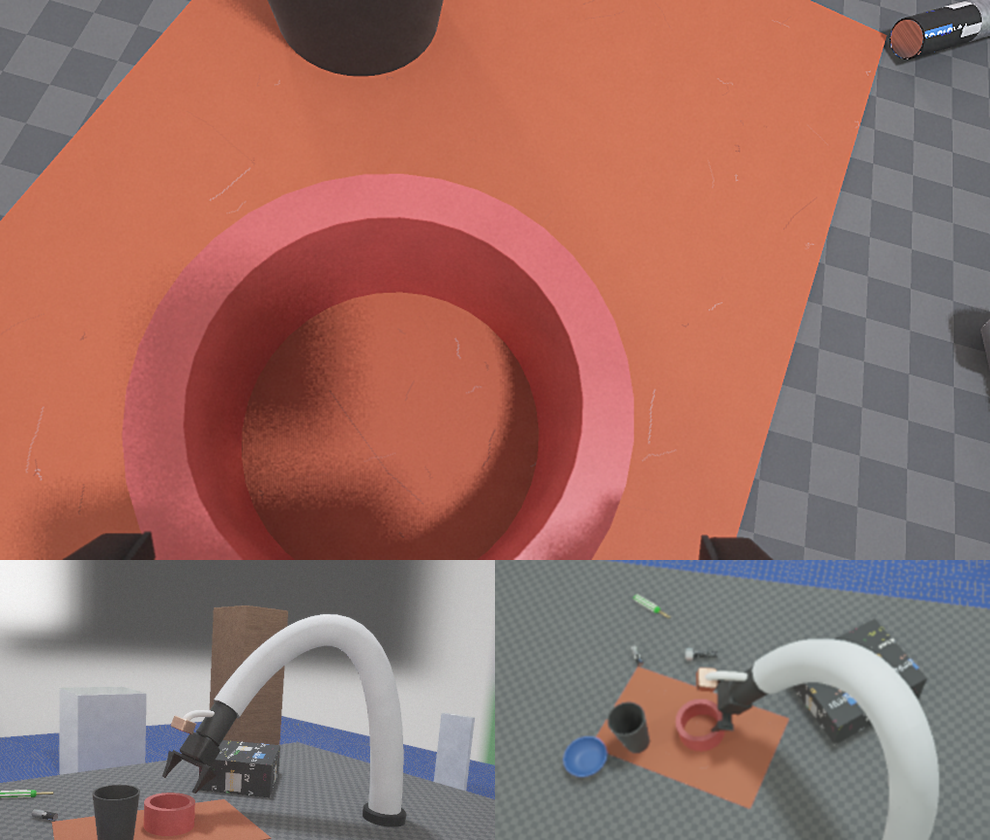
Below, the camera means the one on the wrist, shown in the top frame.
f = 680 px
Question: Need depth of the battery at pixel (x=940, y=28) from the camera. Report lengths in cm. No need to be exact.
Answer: Approx. 23 centimetres

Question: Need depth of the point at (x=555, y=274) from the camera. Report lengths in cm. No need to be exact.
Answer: Approx. 14 centimetres

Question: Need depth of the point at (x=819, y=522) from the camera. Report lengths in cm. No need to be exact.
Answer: Approx. 18 centimetres

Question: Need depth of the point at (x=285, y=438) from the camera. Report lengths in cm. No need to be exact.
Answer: Approx. 17 centimetres

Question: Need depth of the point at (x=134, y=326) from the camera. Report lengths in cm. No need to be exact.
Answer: Approx. 18 centimetres

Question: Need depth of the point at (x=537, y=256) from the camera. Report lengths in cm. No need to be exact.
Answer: Approx. 15 centimetres

